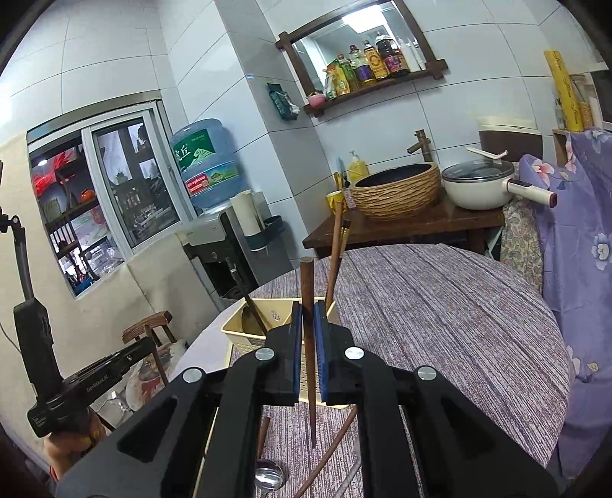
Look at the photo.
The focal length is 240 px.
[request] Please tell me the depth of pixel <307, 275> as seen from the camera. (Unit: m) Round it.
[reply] ~0.11 metres
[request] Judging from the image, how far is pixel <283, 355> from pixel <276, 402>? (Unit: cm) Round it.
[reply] ~2 centimetres
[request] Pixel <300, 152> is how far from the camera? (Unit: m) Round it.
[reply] ~1.06 metres
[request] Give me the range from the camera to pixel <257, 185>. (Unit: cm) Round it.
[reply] ~105 centimetres
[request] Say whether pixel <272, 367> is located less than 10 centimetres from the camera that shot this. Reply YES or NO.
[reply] YES
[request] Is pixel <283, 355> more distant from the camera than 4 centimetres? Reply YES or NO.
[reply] YES
